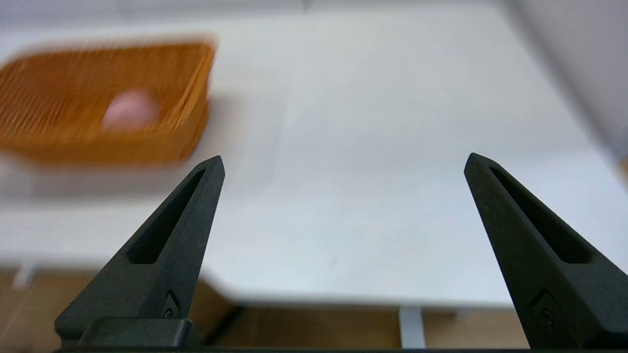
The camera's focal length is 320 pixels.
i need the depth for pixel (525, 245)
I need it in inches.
The camera is 3.5 inches from pixel (525, 245).
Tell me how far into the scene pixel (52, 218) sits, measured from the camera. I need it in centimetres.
Somewhere near 34.8 centimetres.
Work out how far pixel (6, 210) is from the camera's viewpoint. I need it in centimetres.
Pixel (6, 210) sits about 36.1 centimetres away.
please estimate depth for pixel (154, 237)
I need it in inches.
3.5 inches, roughly.
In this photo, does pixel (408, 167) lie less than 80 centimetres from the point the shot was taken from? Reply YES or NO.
YES
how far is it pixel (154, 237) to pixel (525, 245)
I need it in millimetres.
Around 104 millimetres.
